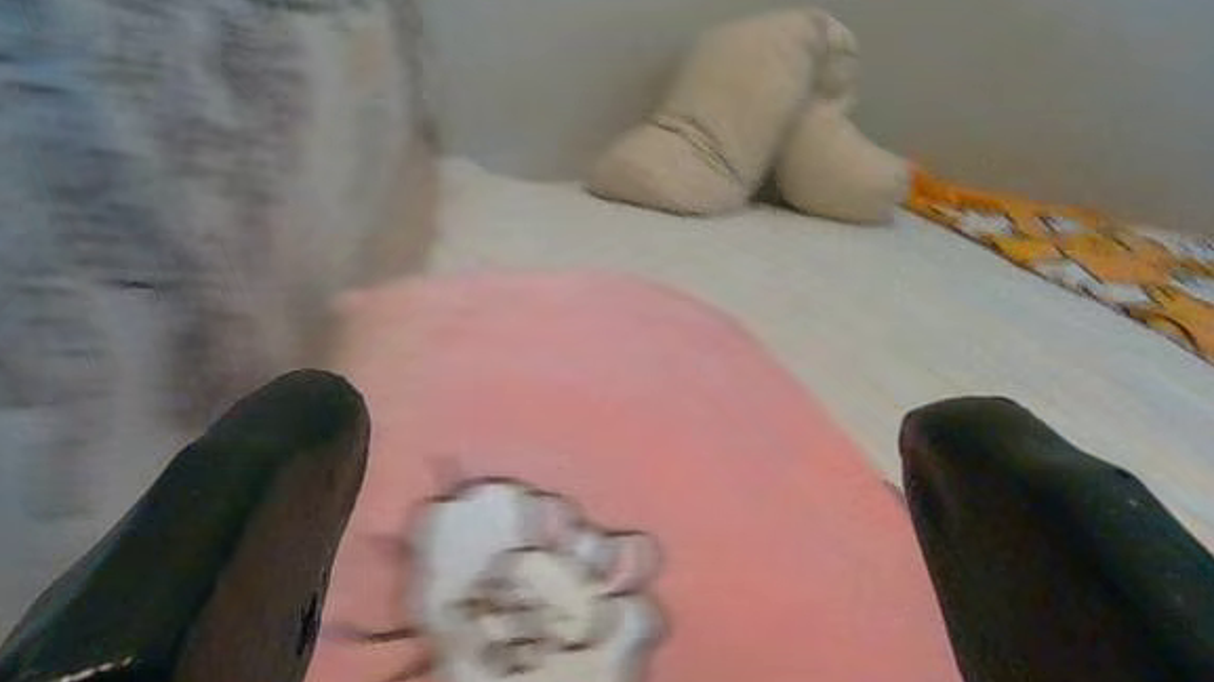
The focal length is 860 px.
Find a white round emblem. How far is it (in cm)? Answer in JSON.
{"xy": [516, 605], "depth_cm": 23.4}
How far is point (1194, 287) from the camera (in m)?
1.155
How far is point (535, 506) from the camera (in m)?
0.264
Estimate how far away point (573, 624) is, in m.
0.234
